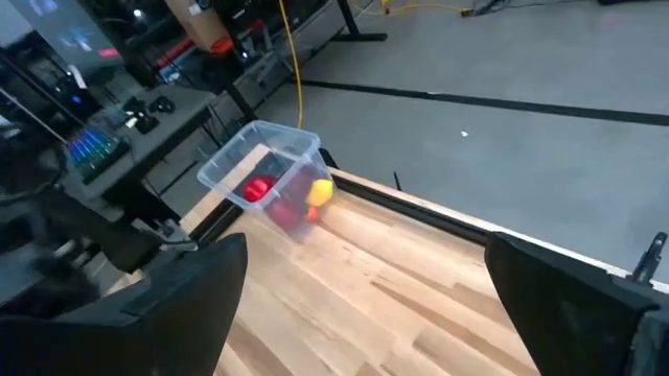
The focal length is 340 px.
> Is it the case that the spot at pixel <455, 238> lies farther from the camera than the spot at pixel <471, 42>?
No
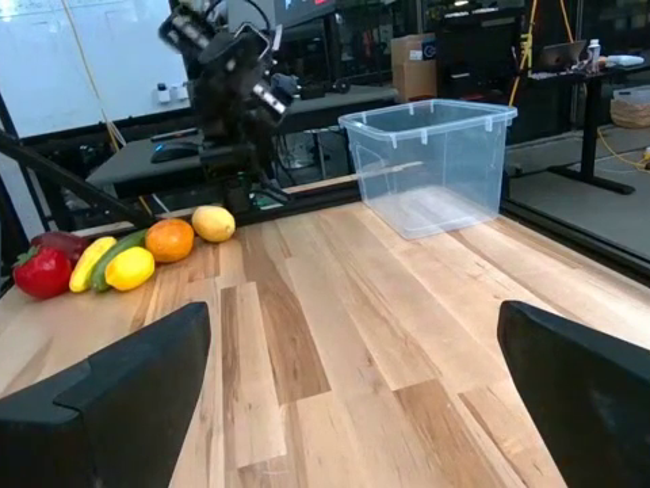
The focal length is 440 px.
> Is it the case that the spot at pixel <163, 336> lies farther from the camera than the spot at pixel <448, 71>?
No
